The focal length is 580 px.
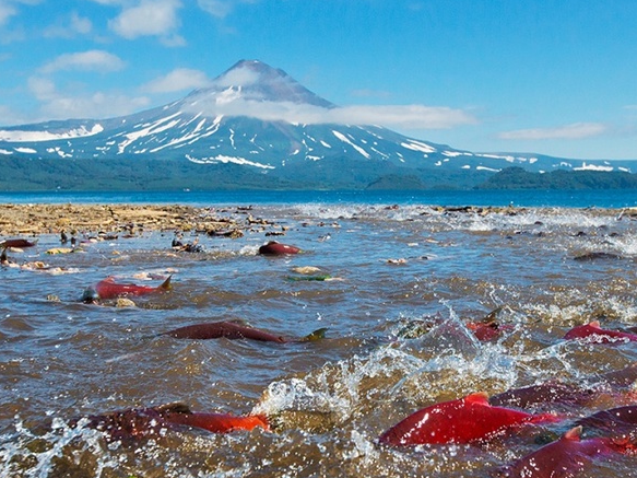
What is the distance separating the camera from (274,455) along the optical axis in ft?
10.3

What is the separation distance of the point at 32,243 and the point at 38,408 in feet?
41.1

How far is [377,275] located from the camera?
10.5 meters

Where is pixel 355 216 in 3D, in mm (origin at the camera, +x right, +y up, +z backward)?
(2289, 1358, -35128)

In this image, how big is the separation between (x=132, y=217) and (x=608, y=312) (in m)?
23.8

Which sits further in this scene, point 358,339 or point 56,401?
point 358,339

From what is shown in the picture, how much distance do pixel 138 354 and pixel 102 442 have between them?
197 centimetres

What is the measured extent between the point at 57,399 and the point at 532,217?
31307mm

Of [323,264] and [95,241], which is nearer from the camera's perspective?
[323,264]

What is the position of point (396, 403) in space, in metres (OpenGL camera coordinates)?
(0.55, -1.16, -4.01)

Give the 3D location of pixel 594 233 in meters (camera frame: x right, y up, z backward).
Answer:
(10.15, 0.20, -20.59)

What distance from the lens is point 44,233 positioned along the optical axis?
19.2 m

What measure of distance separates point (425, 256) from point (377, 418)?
9.96 metres

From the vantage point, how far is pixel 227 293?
27.8ft

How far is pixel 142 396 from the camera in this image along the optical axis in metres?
4.22

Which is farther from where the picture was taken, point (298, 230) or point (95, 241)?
point (298, 230)

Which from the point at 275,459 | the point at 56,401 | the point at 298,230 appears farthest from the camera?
the point at 298,230

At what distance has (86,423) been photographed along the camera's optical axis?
3.43m

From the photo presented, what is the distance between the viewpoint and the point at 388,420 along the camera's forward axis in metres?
3.66

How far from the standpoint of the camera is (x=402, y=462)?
2.97m

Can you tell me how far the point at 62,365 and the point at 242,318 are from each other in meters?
2.30

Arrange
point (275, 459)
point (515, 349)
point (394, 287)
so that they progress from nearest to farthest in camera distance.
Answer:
point (275, 459), point (515, 349), point (394, 287)

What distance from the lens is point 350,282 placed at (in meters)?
9.56
